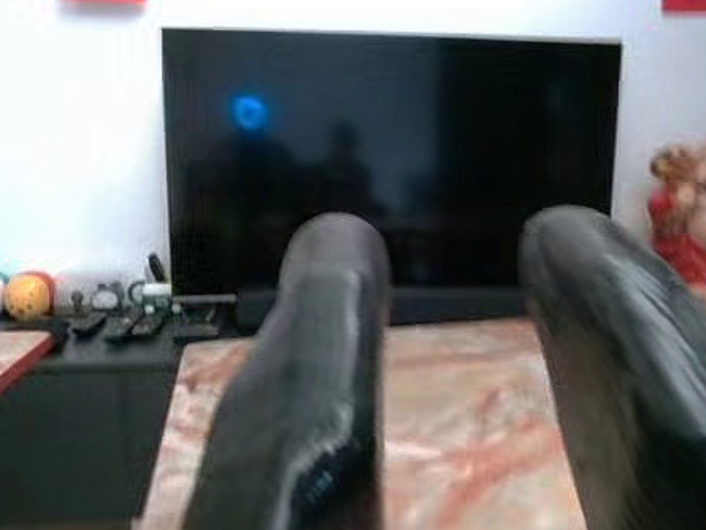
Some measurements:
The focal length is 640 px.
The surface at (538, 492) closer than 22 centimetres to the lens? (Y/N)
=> N
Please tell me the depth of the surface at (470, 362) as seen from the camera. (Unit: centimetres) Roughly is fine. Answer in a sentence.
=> The camera sees the surface at (470, 362) at a depth of 83 centimetres.
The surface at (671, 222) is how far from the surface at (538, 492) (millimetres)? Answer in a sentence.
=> Taking depth into account, the surface at (538, 492) and the surface at (671, 222) are 1272 millimetres apart.
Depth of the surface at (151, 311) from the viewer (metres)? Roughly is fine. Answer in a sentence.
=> The surface at (151, 311) appears at a camera distance of 1.62 metres.
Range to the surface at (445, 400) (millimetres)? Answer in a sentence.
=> The distance from the camera to the surface at (445, 400) is 707 millimetres.
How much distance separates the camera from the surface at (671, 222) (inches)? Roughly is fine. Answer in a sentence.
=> The surface at (671, 222) has a depth from the camera of 62 inches.
